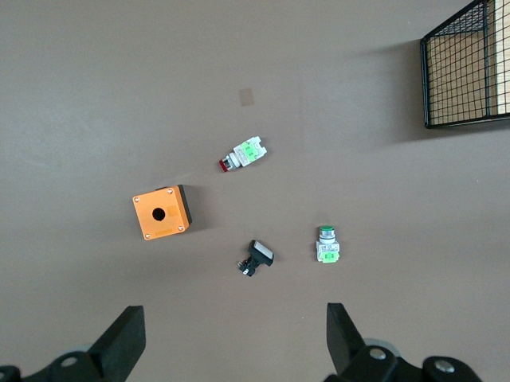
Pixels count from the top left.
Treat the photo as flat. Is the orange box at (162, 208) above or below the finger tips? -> above
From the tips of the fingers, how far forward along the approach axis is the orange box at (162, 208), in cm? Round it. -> 35 cm
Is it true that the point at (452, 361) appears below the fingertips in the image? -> yes
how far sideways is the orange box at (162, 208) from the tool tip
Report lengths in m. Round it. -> 0.15 m to the left
